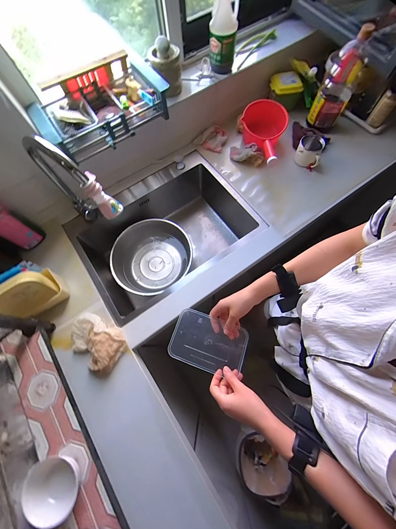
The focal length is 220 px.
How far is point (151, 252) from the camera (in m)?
0.844
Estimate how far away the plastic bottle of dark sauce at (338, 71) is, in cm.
79.8
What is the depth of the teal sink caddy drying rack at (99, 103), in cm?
68.2
